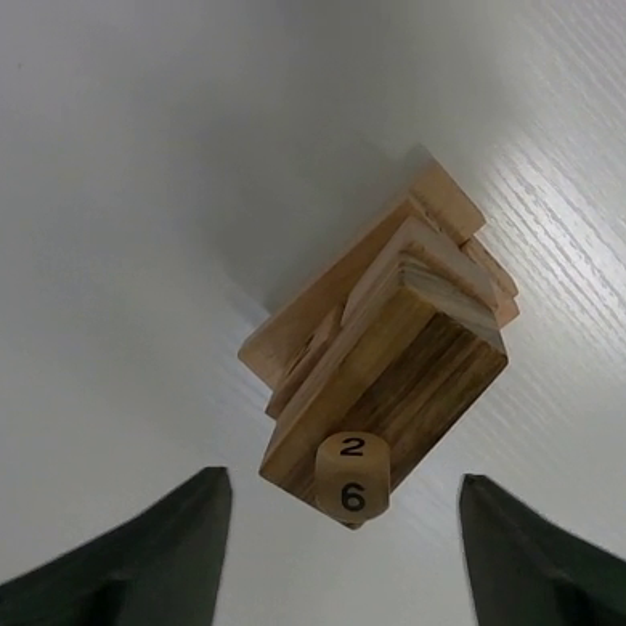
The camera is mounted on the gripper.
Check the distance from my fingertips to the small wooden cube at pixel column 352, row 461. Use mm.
Around 10 millimeters.
